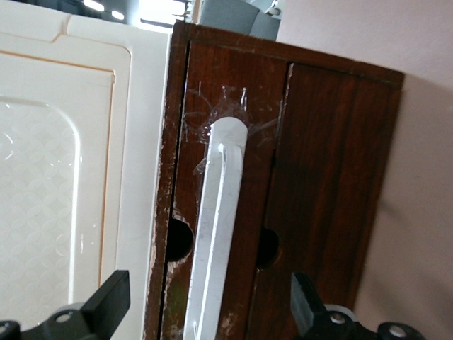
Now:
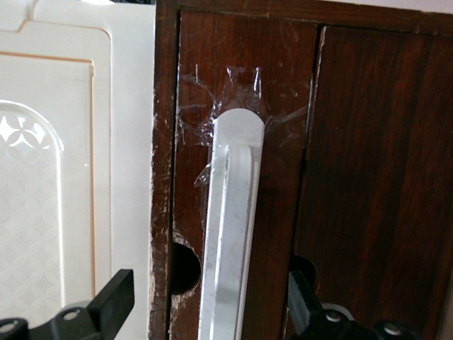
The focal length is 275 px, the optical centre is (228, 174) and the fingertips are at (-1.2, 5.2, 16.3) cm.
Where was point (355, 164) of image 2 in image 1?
[309, 161]
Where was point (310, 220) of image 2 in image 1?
[277, 202]
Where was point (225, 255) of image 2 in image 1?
[221, 223]
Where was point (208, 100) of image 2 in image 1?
[207, 109]
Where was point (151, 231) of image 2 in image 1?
[155, 210]
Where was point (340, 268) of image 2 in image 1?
[297, 238]
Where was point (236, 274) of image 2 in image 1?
[228, 238]
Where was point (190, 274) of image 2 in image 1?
[184, 245]
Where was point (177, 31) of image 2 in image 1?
[186, 56]
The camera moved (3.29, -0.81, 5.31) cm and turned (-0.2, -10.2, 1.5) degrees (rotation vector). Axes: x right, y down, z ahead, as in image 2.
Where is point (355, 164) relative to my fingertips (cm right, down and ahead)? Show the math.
In image 1: (309, 161)
Lens distortion: small
Corrected for the turn = (309, 161) rotated by (0.2, 10.2, -1.5) degrees = (365, 156)
Shift in x = 365 − 355 = 10 px
Pixels from centre = 365 − 228 = 137 px
Depth = (focal length × move right − pixels from centre × move ahead) ÷ shift = (275 × 3.29 − 137 × 5.31) ÷ 10 = (904.75 − 727.47) ÷ 10 = 177.28 ÷ 10 = 17.7 cm
Right of the camera = (x − centre x) × depth ÷ focal length = (355 − 228) × 17.7 ÷ 275 = 8.2 cm
Down from the camera = (y − centre y) × depth ÷ focal length = (164 − 174) × 17.7 ÷ 275 = -0.6 cm
From the fingertips = (right, down, depth) − fingertips = (8.2, -0.6, 17.7) − (-1.2, 5.2, 16.3) = (9.4, -5.8, 1.4) cm
Is that point where the fingertips would close? no
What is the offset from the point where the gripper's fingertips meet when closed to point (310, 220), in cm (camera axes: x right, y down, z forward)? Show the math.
In image 1: (277, 202)
Lens distortion: small
Corrected for the turn = (277, 202) rotated by (0.2, 10.2, -1.5) degrees = (330, 200)
Shift in x = 330 − 310 = 20 px
Pixels from centre = 330 − 228 = 102 px
Depth = (focal length × move right − pixels from centre × move ahead) ÷ shift = (275 × 3.29 − 102 × 5.31) ÷ 20 = (904.75 − 541.62) ÷ 20 = 363.13 ÷ 20 = 18.2 cm
Right of the camera = (x − centre x) × depth ÷ focal length = (310 − 228) × 18.2 ÷ 275 = 5.4 cm
Down from the camera = (y − centre y) × depth ÷ focal length = (220 − 174) × 18.2 ÷ 275 = 3.0 cm
From the fingertips = (right, down, depth) − fingertips = (5.4, 3.0, 18.2) − (-1.2, 5.2, 16.3) = (6.6, -2.2, 1.9) cm
Is that point where the fingertips would close? no
